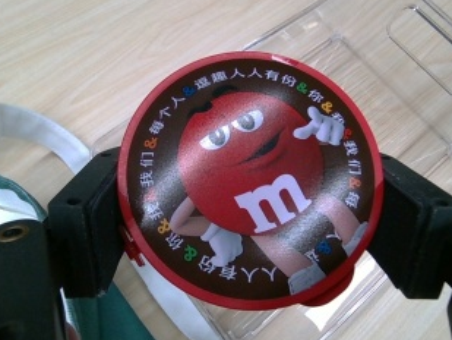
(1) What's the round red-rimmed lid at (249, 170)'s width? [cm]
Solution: 7.0
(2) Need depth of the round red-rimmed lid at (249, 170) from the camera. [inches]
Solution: 3.3
